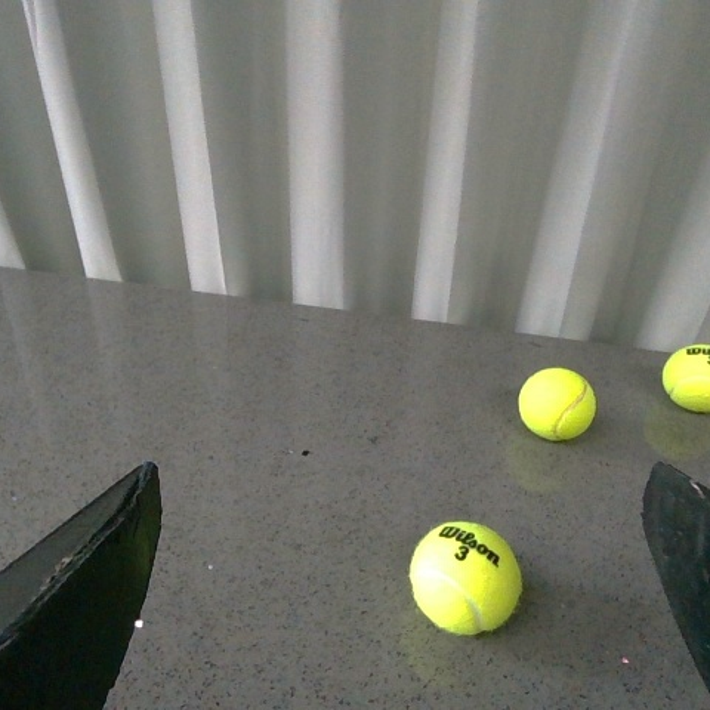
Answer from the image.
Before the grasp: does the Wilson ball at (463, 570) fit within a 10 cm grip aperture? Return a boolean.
true

